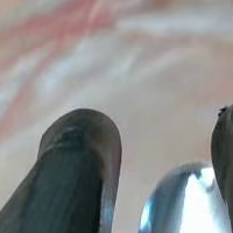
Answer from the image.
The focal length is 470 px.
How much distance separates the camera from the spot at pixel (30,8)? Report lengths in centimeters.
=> I'd say 38.8 cm.
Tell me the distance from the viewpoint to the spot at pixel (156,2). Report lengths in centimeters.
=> The depth is 33.4 cm.
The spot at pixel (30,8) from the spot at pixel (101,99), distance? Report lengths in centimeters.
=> Estimated: 16.1 cm.
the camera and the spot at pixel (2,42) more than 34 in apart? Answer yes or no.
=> No.
